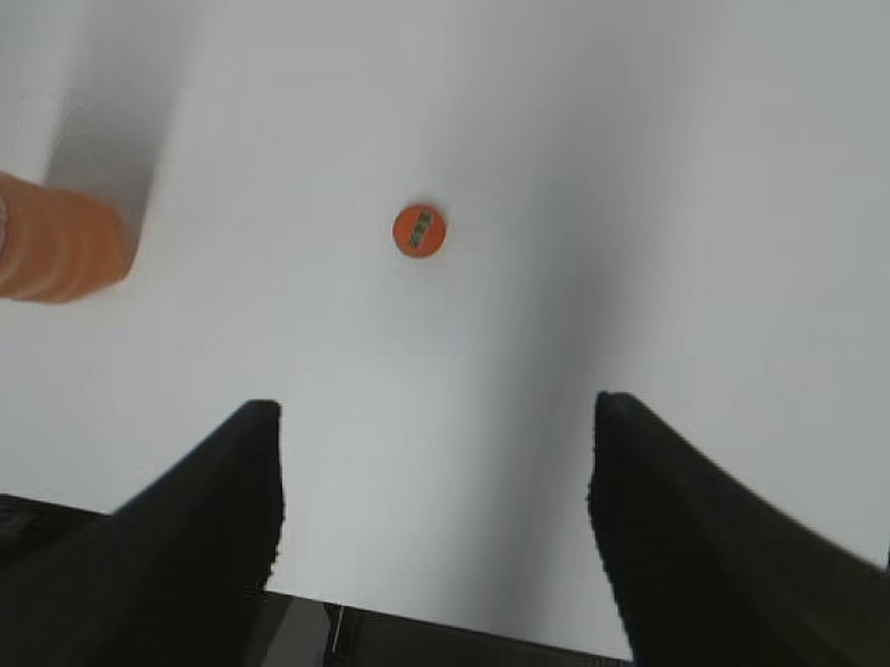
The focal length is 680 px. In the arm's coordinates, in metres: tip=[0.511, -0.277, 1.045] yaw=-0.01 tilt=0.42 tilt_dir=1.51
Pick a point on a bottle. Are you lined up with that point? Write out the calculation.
Bottle: at (63, 246)
Spot straight below the gripper: (423, 352)
Error right in the image ≈ -0.166 m
Error up in the image ≈ 0.054 m
Image right, in the arm's axes = (cos(yaw), sin(yaw)) = (cos(-0.01), sin(-0.01)) = (1.000, -0.010)
Image up, in the arm's axes = (-sin(yaw), cos(yaw)) = (0.010, 1.000)
Move = error right · image right + error up · image up = -0.166 · (1.000, -0.010) + 0.054 · (0.010, 1.000) = (-0.165, 0.056) m
Goal = tip + move = (0.511, -0.277) + (-0.165, 0.056) = (0.346, -0.221) m
Distance to move = √((-0.165)² + 0.056²) = 0.174 m
Lined up (within 0.02 m)? 0.174 ≥ 0.02, so no
